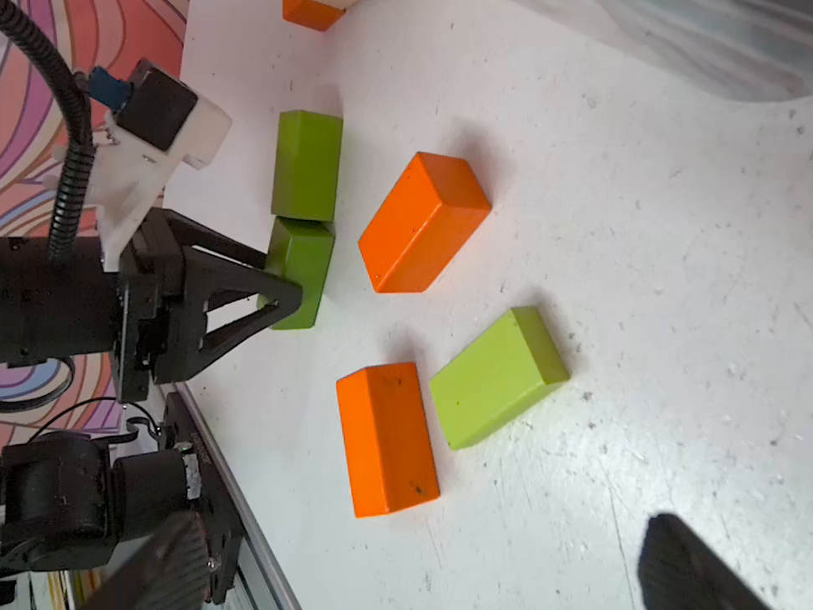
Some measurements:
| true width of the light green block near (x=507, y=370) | 3 centimetres. |
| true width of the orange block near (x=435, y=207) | 4 centimetres. |
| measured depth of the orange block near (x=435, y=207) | 23 centimetres. |
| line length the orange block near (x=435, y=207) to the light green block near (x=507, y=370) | 7 centimetres. |
